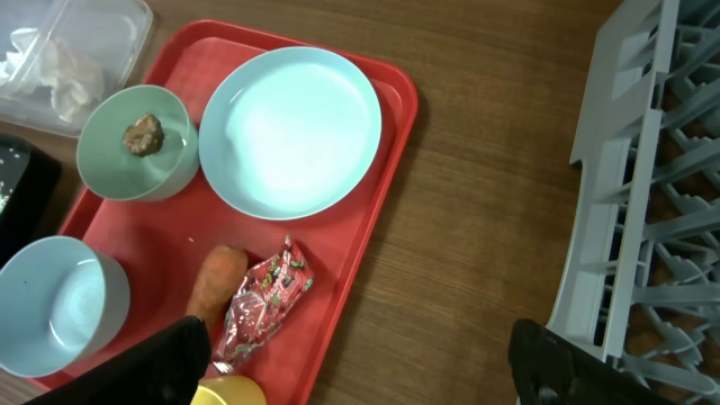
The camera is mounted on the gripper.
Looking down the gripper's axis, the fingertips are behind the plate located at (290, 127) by 30.3 cm.
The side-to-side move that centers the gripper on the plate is 7.0 cm to the left.
